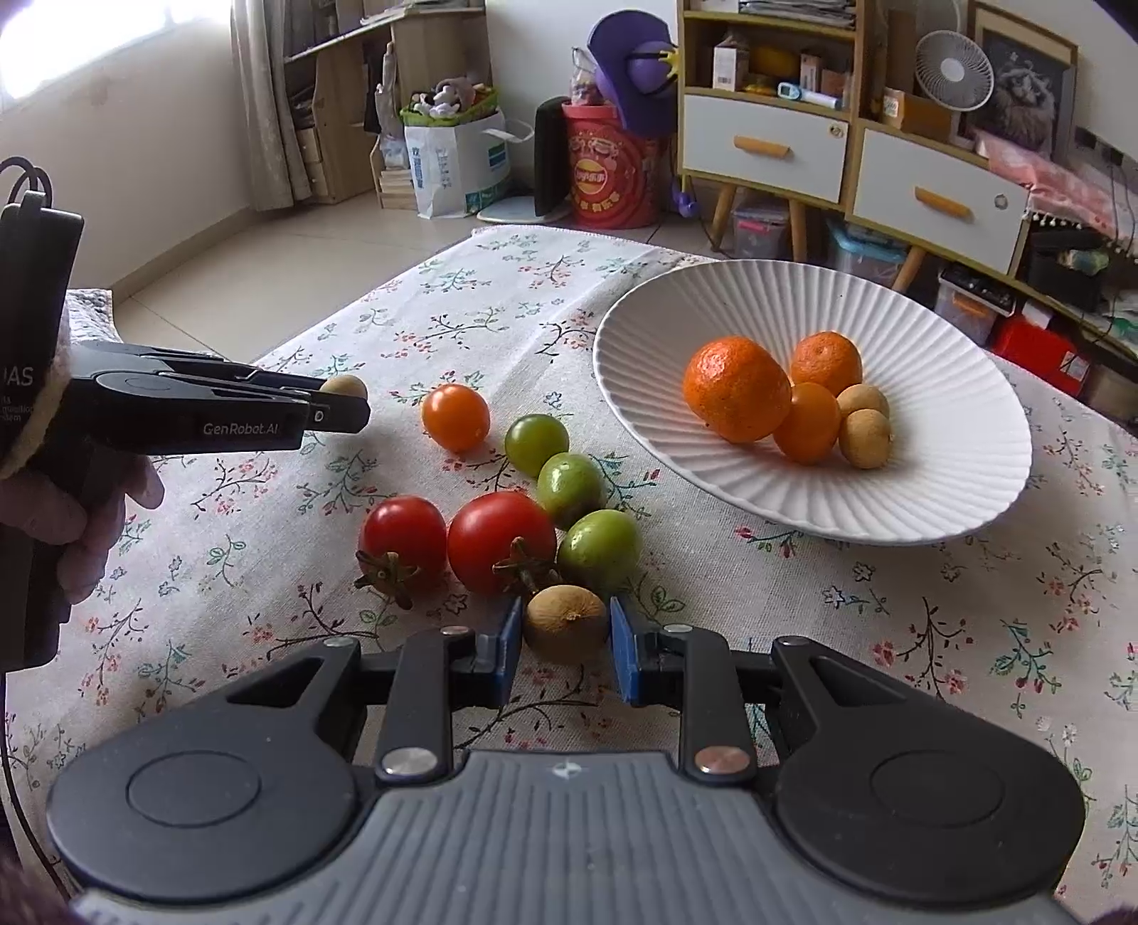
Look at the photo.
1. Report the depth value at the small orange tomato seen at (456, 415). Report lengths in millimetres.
Approx. 234 mm.
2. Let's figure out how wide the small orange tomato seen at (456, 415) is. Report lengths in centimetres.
Approx. 3.4 cm.
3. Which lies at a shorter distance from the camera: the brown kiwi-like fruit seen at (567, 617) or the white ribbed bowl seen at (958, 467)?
The brown kiwi-like fruit.
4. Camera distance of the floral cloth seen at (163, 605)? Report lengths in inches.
Approx. 7.5 in.
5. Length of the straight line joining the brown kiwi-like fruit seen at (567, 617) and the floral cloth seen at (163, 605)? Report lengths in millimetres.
Approx. 199 mm.
